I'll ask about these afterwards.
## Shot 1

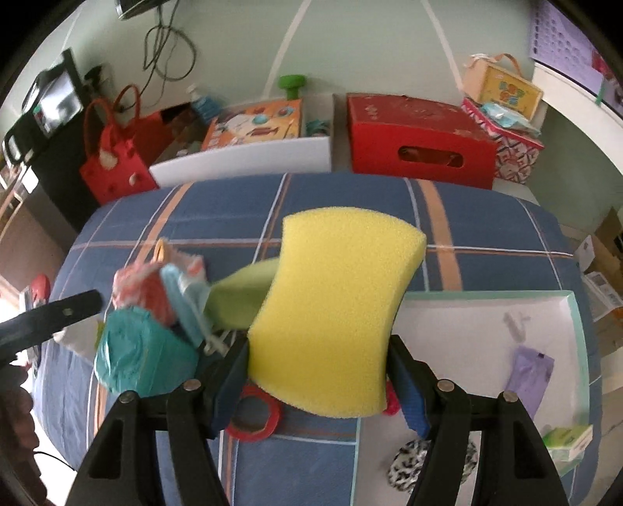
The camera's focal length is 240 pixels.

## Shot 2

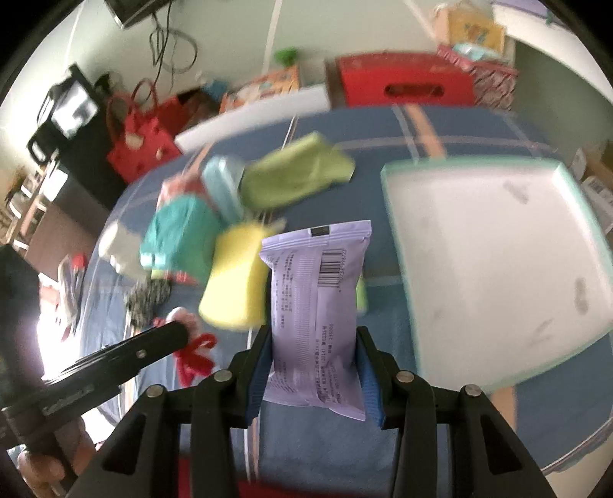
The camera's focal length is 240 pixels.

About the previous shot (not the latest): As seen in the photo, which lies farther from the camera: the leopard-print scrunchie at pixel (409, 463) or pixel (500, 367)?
Pixel (500, 367) is farther.
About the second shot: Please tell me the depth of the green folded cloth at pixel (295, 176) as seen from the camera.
27.9 centimetres.
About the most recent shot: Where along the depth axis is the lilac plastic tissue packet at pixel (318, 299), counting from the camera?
Looks like 10.4 centimetres.
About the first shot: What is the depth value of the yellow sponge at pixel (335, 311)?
Somewhere near 9.9 centimetres.
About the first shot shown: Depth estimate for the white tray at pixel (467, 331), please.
Roughly 20.7 centimetres from the viewpoint.
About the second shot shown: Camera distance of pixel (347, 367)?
Roughly 10.7 centimetres from the viewpoint.
